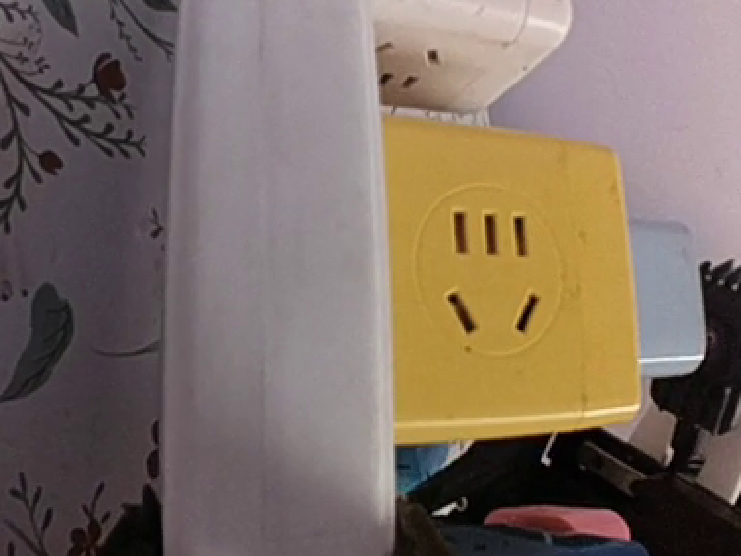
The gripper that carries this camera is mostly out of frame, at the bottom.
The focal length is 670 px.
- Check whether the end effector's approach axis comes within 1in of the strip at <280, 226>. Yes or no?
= No
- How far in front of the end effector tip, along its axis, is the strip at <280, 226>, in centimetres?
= 1.3
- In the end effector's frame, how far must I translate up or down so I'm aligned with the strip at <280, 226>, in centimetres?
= 4.7 up
